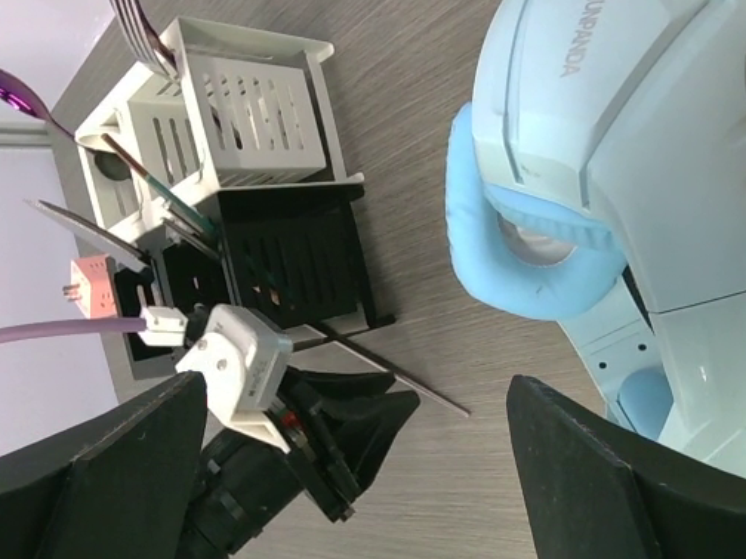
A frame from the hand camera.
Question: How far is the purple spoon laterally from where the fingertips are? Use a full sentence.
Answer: Seen from the wrist camera, the purple spoon is offset from the fingertips by 27.2 centimetres left.

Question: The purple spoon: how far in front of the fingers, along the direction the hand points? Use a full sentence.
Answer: The remaining forward travel before the fingers are even with the purple spoon is 32.7 centimetres.

